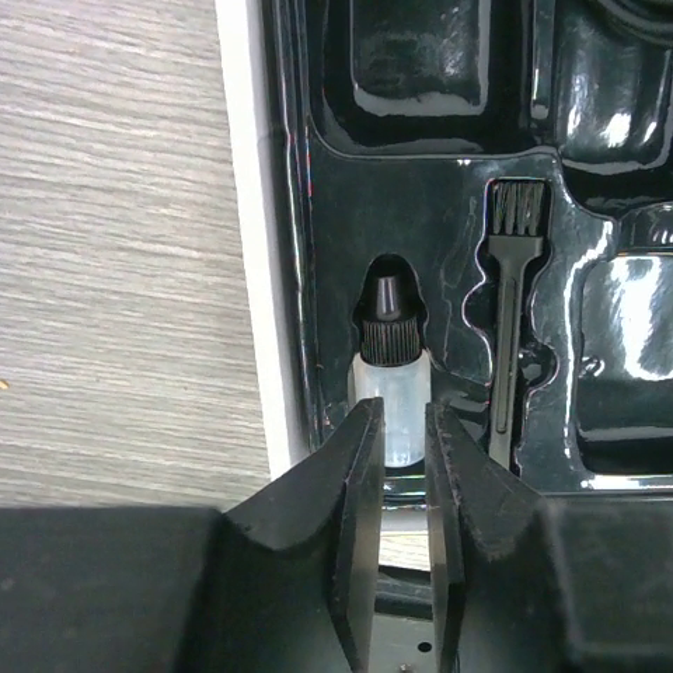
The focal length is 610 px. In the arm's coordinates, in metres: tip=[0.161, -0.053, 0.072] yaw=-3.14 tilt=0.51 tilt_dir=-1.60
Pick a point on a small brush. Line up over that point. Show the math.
Small brush: pixel (518, 195)
Going straight down, the gripper lands at: (399, 396)
Error right in the image: about 0.027 m
Error up in the image: about 0.052 m
Image right, in the arm's axes = (cos(yaw), sin(yaw)) = (cos(-3.14), sin(-3.14)) = (-1.000, -0.002)
Image up, in the arm's axes = (-sin(yaw), cos(yaw)) = (0.002, -1.000)
Move = error right * image right + error up * image up = 0.027 * (-1.000, -0.002) + 0.052 * (0.002, -1.000) = (-0.027, -0.052) m
Target = tip + move = (0.161, -0.053) + (-0.027, -0.052) = (0.134, -0.105) m
Length of the move = sqrt((-0.027)^2 + (-0.052)^2) = 0.059 m
Lined up before the move (within 0.02 m)? 0.059 >= 0.02, so no
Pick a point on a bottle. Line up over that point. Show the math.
Bottle: pixel (393, 363)
Going straight down, the gripper lands at: (399, 396)
Error right in the image: about -0.002 m
Error up in the image: about 0.010 m
Image right, in the arm's axes = (cos(yaw), sin(yaw)) = (cos(-3.14), sin(-3.14)) = (-1.000, -0.002)
Image up, in the arm's axes = (-sin(yaw), cos(yaw)) = (0.002, -1.000)
Move = error right * image right + error up * image up = -0.002 * (-1.000, -0.002) + 0.010 * (0.002, -1.000) = (0.002, -0.010) m
Target = tip + move = (0.161, -0.053) + (0.002, -0.010) = (0.163, -0.063) m
Length of the move = sqrt(0.002^2 + (-0.010)^2) = 0.010 m
Lined up before the move (within 0.02 m)? 0.010 < 0.02, so yes
